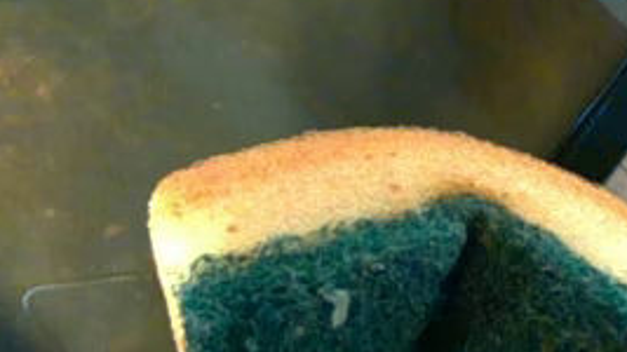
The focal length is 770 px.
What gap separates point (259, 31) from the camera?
0.832 feet

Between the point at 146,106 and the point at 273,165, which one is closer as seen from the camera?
the point at 273,165

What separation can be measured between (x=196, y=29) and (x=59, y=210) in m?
0.070

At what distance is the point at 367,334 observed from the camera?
62 mm

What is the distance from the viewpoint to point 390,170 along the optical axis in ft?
0.211

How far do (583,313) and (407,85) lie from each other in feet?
0.674

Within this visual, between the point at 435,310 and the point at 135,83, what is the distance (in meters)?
0.196

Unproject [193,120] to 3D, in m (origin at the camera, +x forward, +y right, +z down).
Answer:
(0.247, -0.037, -0.017)

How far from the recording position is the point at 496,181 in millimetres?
64

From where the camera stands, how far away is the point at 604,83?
269 mm

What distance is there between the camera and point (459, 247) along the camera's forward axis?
0.063 metres

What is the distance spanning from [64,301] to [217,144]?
0.219ft

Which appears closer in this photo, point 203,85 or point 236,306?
point 236,306

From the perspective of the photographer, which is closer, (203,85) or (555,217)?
(555,217)

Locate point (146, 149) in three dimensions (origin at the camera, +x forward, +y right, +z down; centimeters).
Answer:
(24.4, -5.1, -0.8)

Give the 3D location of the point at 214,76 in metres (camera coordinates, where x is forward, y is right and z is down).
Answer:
(0.250, -0.030, -0.031)

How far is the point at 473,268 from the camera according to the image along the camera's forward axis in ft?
0.209

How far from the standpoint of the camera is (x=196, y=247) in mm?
58

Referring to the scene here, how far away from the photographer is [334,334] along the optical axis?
61 millimetres
